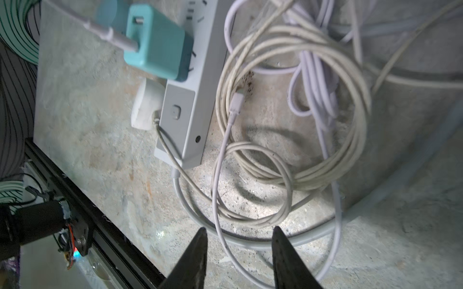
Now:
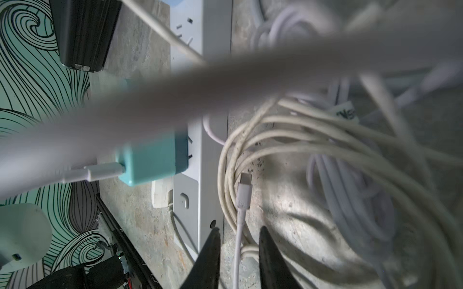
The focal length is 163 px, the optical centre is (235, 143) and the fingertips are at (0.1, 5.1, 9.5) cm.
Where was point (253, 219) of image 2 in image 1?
[235, 136]
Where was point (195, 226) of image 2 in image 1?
[183, 138]
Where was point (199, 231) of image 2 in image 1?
[186, 142]
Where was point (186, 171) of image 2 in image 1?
[183, 83]
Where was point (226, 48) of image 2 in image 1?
out of view
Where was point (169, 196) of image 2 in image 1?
[153, 116]
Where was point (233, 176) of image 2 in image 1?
[232, 82]
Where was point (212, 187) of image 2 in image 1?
[205, 103]
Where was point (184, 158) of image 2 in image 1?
[185, 69]
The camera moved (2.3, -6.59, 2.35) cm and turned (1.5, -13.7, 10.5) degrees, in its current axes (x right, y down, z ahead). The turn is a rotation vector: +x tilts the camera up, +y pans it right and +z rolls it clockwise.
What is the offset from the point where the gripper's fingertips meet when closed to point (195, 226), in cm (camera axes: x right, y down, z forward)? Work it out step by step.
In image 1: (183, 138)
Lens distortion: small, but non-square pixels can throw off triangulation
Estimated depth ≈ 14.2 cm
Right of the camera ≈ -3.5 cm
Down from the camera ≈ 6.9 cm
Offset = (right, down, depth) − fingertips = (-3.5, 6.9, 14.2) − (0.1, 5.1, 9.5) = (-3.6, 1.8, 4.7) cm
If I closed now, would that point be between the fingertips? no
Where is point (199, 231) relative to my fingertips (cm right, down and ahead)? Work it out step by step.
In image 1: (186, 142)
Lens distortion: small, but non-square pixels can throw off triangulation
Estimated depth ≈ 14.2 cm
Right of the camera ≈ -3.2 cm
Down from the camera ≈ 7.3 cm
Offset = (right, down, depth) − fingertips = (-3.2, 7.3, 14.2) − (0.1, 5.1, 9.5) = (-3.3, 2.2, 4.7) cm
If I closed now, would that point be between the fingertips? no
